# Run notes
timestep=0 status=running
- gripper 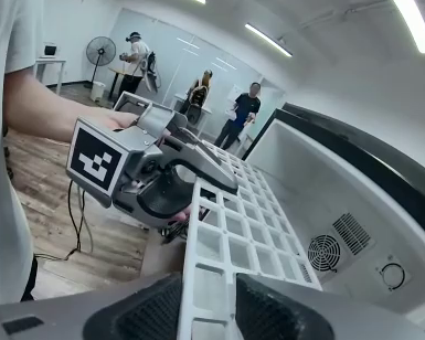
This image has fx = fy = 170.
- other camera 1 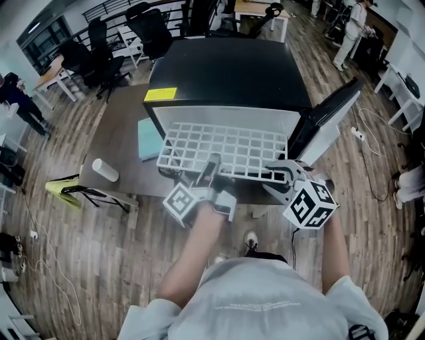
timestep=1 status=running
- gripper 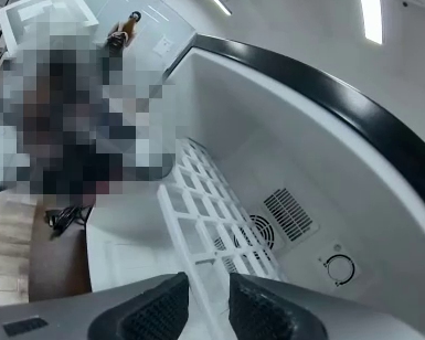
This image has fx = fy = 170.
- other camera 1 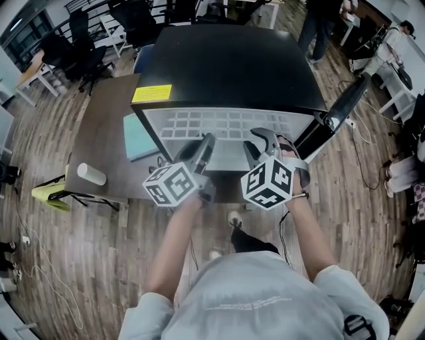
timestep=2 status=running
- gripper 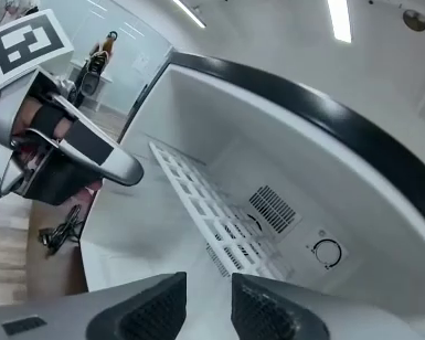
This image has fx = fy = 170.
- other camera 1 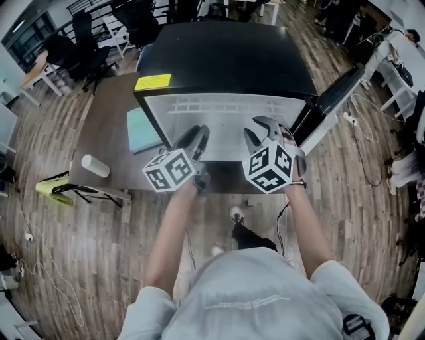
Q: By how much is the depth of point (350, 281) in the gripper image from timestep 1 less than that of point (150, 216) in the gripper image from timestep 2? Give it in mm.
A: 212mm.
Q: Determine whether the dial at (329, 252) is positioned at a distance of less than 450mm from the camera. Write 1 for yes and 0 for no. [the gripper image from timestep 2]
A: 1
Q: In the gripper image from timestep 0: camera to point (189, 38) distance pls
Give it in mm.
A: 3762mm.
